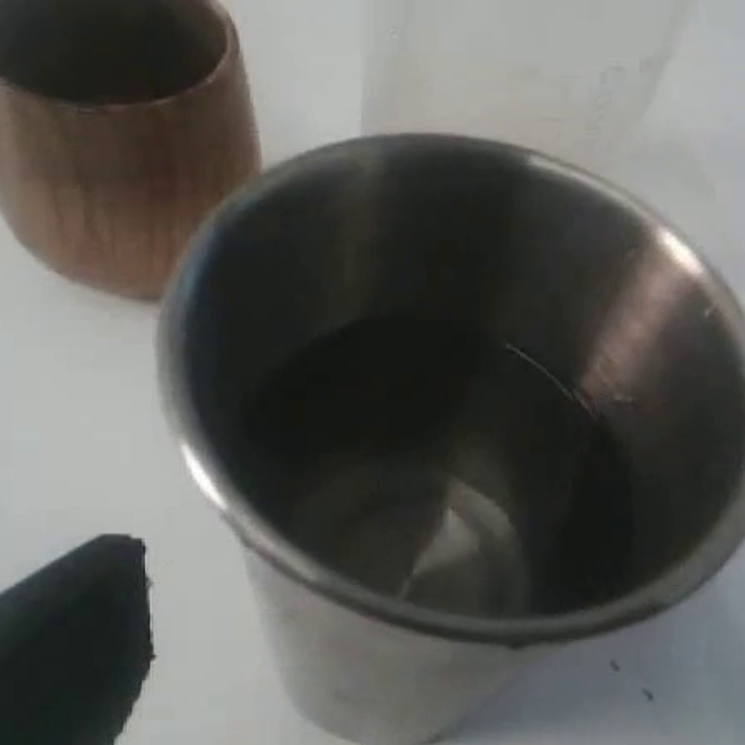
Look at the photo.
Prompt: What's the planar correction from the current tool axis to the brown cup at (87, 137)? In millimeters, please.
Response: In the gripper's frame, pointing the fingers straight at the brown cup at (87, 137) calls for a shift of 98 millimeters left and 52 millimeters up.

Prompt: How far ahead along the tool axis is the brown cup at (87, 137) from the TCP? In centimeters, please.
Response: Along where the gripper points, the separation between its tips and the brown cup at (87, 137) is 11.8 centimeters.

